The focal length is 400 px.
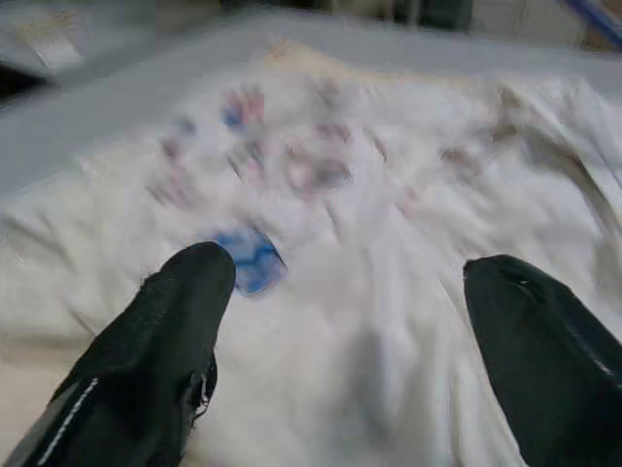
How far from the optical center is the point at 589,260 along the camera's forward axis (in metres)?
0.196

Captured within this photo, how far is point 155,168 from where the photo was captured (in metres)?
0.268

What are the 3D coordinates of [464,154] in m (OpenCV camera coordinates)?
(0.099, -0.054, 0.263)

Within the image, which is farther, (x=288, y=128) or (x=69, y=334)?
(x=288, y=128)

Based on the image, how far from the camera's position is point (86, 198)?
0.848 ft

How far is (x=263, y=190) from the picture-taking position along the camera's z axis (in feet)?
0.816

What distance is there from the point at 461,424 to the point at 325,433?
0.049 meters

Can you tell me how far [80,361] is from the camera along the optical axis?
0.061 m

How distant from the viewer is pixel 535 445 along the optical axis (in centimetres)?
7.1

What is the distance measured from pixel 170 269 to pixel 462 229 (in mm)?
178

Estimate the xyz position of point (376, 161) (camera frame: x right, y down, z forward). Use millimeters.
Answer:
(41, -49, 264)

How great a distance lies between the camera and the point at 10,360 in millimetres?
210

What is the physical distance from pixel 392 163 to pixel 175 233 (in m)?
0.144

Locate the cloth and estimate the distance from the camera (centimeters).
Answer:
[369,253], 19.5 centimeters

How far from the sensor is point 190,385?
2.81 inches

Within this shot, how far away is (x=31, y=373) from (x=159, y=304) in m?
0.192

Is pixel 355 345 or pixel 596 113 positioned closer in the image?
pixel 355 345

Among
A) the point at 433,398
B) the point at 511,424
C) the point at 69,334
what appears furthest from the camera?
the point at 69,334
